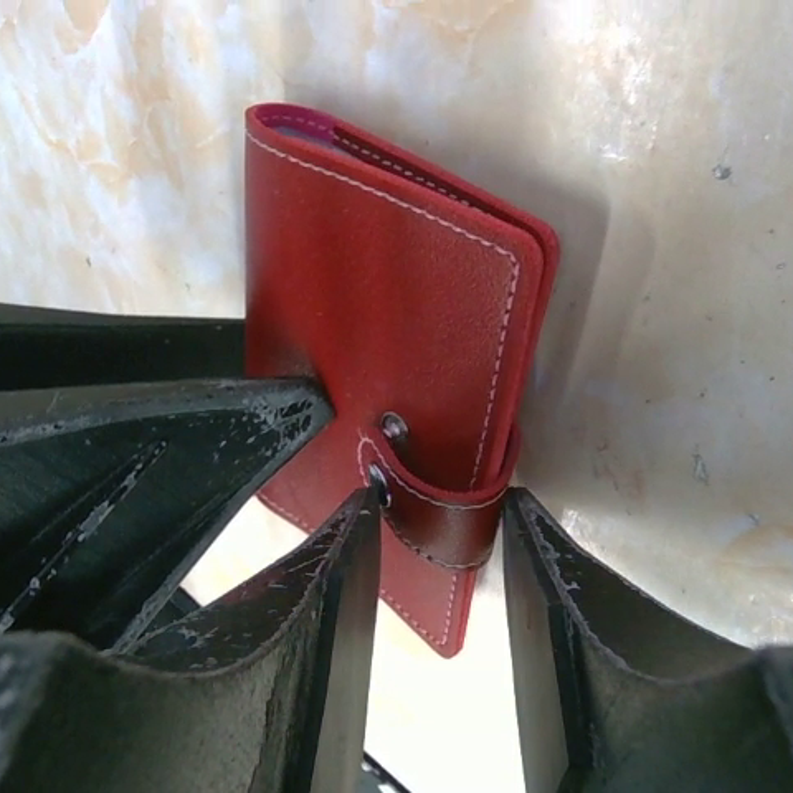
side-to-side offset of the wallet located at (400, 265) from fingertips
It comes to 0.3 in left.
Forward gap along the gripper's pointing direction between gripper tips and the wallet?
0.8 in ahead.
